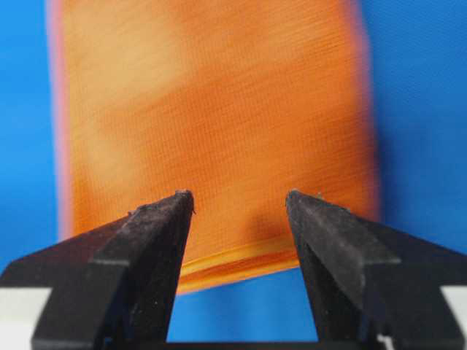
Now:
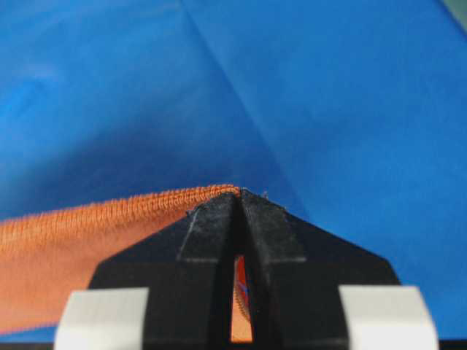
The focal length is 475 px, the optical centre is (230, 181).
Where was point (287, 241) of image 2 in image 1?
on the gripper
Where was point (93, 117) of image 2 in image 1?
out of view
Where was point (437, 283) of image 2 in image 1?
out of view
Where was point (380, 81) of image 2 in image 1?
out of view
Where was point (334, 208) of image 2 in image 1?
out of view
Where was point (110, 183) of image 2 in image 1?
out of view
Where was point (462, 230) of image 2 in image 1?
out of view
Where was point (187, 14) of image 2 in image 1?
out of view
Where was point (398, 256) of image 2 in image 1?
out of view
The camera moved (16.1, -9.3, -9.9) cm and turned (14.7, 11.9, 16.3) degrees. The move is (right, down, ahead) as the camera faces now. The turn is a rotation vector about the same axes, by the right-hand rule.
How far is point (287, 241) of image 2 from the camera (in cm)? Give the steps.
Match in image 1: it moves with the camera, so can't triangulate
Depth: about 9.6 cm
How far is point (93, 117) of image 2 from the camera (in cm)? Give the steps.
Match in image 1: out of view, so can't triangulate
Depth: about 36.9 cm
